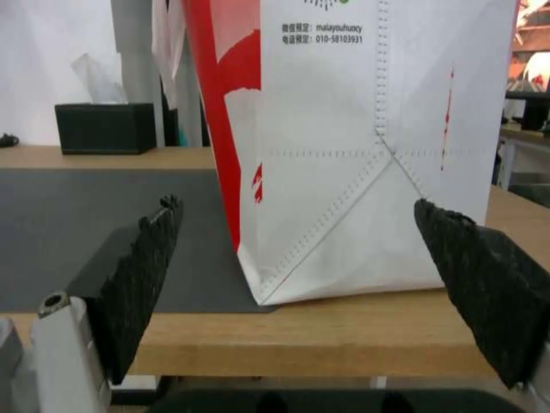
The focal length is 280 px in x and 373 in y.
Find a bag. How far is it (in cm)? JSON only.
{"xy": [367, 149], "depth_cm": 19.8}
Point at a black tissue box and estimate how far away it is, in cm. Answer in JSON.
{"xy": [106, 127], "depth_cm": 70.2}
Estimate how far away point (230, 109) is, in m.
0.208
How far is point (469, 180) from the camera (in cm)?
21.3
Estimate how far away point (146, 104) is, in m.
0.766
